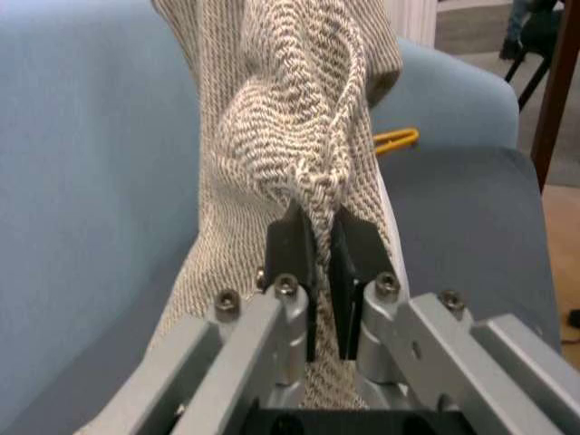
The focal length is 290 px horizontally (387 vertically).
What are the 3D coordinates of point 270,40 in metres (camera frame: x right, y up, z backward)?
(-0.008, 0.065, -0.141)

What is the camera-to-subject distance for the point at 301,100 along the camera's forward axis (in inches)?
5.34

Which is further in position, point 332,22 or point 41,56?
point 41,56

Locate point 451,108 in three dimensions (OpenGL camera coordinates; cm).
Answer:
(37.1, 18.7, -65.6)

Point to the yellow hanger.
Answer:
(395, 141)

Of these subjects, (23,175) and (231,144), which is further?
(23,175)

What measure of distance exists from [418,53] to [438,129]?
0.146 m

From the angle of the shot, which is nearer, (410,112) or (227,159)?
(227,159)

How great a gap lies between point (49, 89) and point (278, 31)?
15.82 inches

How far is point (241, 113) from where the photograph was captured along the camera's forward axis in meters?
0.144

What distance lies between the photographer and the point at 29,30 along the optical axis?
36.2 centimetres

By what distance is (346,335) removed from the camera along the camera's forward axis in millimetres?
103

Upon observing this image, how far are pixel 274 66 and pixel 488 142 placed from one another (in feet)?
2.484

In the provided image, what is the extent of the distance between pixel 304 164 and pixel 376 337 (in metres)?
0.061

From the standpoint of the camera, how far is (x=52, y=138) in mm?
393

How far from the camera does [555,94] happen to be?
2.993 feet

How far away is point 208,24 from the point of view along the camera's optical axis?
164 millimetres

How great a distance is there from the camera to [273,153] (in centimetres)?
13.3
